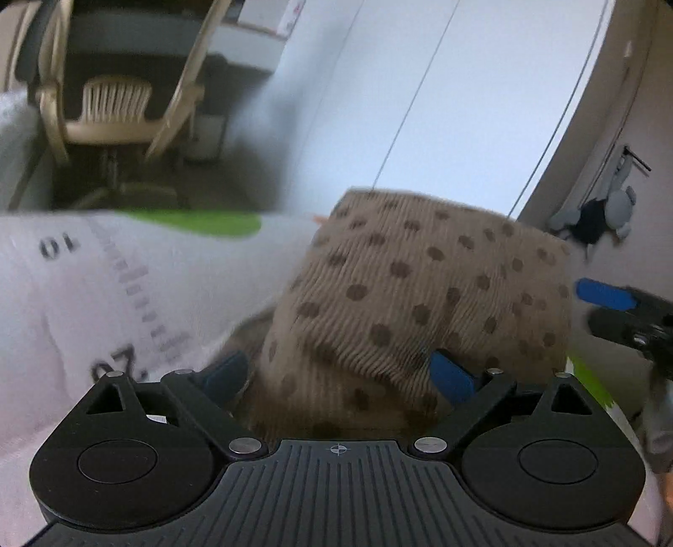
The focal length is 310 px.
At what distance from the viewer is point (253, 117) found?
1346 mm

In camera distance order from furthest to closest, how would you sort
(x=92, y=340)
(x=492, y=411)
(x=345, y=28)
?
1. (x=345, y=28)
2. (x=92, y=340)
3. (x=492, y=411)

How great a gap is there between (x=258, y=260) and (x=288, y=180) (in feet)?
3.497

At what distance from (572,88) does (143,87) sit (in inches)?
40.66

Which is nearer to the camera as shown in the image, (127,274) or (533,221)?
(127,274)

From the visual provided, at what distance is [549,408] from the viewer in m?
0.064

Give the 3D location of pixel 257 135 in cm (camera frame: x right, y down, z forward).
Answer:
(-37.4, -66.9, 133.5)

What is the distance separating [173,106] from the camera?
0.679m

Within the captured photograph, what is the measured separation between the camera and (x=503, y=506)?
40mm

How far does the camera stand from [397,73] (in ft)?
2.491

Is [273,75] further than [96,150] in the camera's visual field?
Yes

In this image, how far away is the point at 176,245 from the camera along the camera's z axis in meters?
0.182

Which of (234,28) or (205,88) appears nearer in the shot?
(205,88)

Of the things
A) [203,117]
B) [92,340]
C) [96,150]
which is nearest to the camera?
[92,340]

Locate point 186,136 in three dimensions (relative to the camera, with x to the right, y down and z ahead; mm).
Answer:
(-461, -436, 817)

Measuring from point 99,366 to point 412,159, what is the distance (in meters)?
0.826

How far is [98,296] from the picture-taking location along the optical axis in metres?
0.132

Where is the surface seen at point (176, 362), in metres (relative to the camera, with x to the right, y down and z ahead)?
(-0.080, 0.043, 0.139)

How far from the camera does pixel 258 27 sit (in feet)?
3.509

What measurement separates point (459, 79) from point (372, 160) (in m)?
0.359

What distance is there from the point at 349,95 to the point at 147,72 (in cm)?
63.4

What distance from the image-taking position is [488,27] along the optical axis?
526mm

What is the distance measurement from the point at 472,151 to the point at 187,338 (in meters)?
0.723
